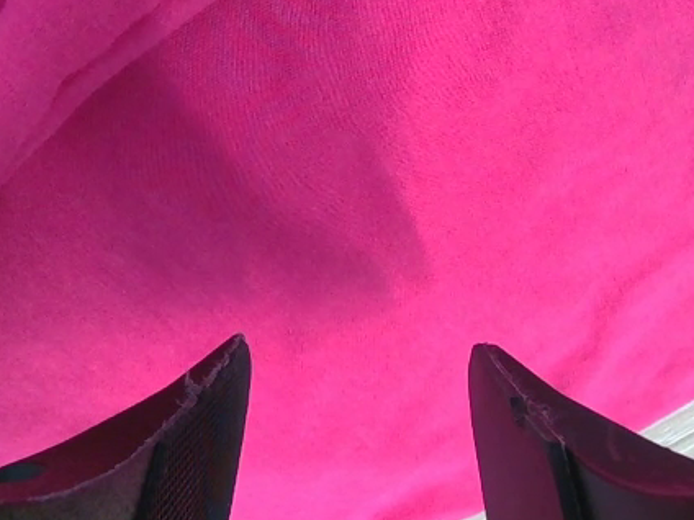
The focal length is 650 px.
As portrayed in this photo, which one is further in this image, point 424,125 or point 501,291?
point 501,291

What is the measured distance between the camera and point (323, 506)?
21.9cm

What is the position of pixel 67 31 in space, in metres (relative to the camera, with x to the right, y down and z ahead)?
(-0.045, -0.037, 0.107)

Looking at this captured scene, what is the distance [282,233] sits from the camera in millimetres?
155

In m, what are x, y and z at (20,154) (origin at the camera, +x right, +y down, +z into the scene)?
(-0.057, -0.018, 0.115)

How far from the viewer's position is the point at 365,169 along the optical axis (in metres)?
0.151

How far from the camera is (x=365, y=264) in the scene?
0.166 m

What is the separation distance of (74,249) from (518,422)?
0.103 m

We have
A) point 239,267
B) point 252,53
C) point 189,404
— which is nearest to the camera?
point 189,404

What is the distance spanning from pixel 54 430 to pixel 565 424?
14.0cm

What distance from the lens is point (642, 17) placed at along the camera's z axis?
0.144 meters

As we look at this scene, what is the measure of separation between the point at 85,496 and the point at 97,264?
0.094 meters

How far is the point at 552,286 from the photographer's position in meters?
0.185

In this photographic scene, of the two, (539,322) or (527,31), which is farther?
(539,322)

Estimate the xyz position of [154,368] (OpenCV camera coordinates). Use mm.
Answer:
(-50, 29, 170)

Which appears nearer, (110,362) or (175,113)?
(175,113)

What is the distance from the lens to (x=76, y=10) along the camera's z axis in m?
0.106

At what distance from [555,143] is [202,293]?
95 millimetres

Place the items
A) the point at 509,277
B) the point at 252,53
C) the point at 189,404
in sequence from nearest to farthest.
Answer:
the point at 189,404 → the point at 252,53 → the point at 509,277

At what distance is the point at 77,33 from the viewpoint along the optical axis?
0.354 ft

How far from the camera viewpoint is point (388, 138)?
14.7 centimetres

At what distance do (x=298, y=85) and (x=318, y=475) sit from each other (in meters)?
0.129
